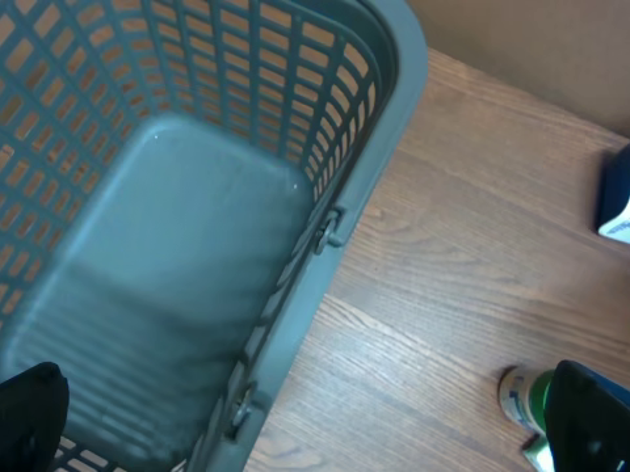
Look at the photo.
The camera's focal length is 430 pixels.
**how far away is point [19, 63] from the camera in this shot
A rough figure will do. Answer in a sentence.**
Looking through the camera, point [19, 63] is about 29 centimetres away.

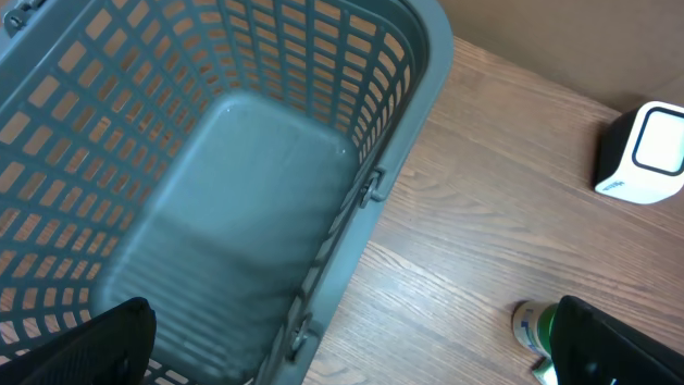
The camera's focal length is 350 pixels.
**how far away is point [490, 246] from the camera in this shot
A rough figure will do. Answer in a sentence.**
Looking through the camera, point [490, 246] is about 50 centimetres away.

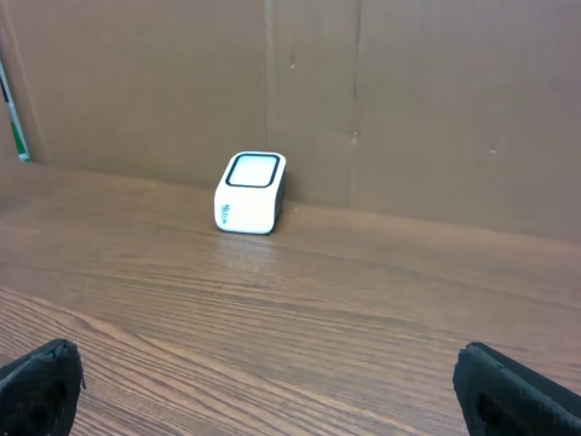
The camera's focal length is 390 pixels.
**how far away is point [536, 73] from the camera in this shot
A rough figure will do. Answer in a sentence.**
Looking through the camera, point [536, 73] is about 50 centimetres away.

